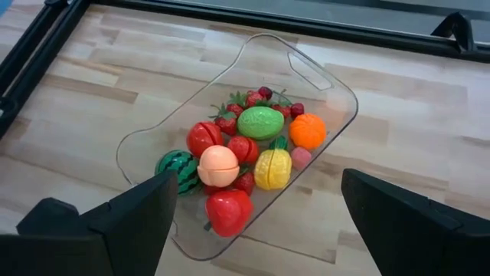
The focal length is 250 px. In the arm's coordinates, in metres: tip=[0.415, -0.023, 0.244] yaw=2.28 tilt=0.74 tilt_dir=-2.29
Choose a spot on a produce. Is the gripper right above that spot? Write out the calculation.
Produce: at (272, 165)
Where the gripper would land: (275, 217)
Error right in the picture ≈ 0.000 m
Error up in the picture ≈ 0.060 m
Picture right, in the arm's axes = (cos(yaw), sin(yaw)) = (cos(2.28), sin(2.28)) = (-0.651, 0.759)
Picture up, in the arm's axes = (-sin(yaw), cos(yaw)) = (-0.759, -0.651)
Move = error right × picture right + error up × picture up = 0.000 × (-0.651, 0.759) + 0.060 × (-0.759, -0.651) = (-0.046, -0.039) m
New position = tip + move = (0.415, -0.023) + (-0.046, -0.039) = (0.369, -0.062) m
Distance to move = √((-0.046)² + (-0.039)²) = 0.060 m
Lined up (within 0.02 m)? 0.060 ≥ 0.02, so no
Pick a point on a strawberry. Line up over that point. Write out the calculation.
Strawberry: at (225, 119)
Where the gripper would land: (275, 217)
Error right in the picture ≈ -0.066 m
Error up in the picture ≈ 0.132 m
Picture right, in the arm's axes = (cos(yaw), sin(yaw)) = (cos(2.28), sin(2.28)) = (-0.651, 0.759)
Picture up, in the arm's axes = (-sin(yaw), cos(yaw)) = (-0.759, -0.651)
Move = error right × picture right + error up × picture up = -0.066 × (-0.651, 0.759) + 0.132 × (-0.759, -0.651) = (-0.057, -0.136) m
New position = tip + move = (0.415, -0.023) + (-0.057, -0.136) = (0.358, -0.159) m
Distance to move = √((-0.057)² + (-0.136)²) = 0.147 m
Lined up to begin with (within 0.02 m)? 0.147 ≥ 0.02, so no
